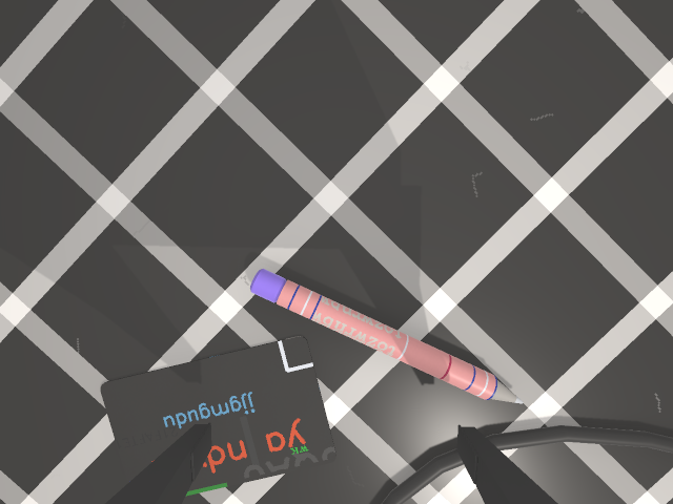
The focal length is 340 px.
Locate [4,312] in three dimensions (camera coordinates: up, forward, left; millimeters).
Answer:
(-24, 137, 133)

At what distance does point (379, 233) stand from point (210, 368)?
3.37 inches

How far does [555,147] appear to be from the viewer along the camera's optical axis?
131mm

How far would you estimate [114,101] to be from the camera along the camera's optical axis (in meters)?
0.13

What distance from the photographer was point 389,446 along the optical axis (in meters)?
0.14

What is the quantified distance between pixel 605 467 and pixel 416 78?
0.567 feet

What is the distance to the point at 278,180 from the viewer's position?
13.3 centimetres

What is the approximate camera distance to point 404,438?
0.14 m

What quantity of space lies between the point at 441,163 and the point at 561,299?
0.235 feet

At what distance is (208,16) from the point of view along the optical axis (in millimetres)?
129

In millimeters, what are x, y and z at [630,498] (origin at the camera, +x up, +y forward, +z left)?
(-101, 141, -120)

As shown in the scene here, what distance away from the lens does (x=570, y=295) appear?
0.443 feet

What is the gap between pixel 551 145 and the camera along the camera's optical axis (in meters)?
0.13

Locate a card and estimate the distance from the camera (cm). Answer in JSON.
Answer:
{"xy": [242, 410], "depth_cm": 13.8}

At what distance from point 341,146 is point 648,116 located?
117mm

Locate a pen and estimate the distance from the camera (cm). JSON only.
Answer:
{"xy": [380, 336], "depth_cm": 12.7}
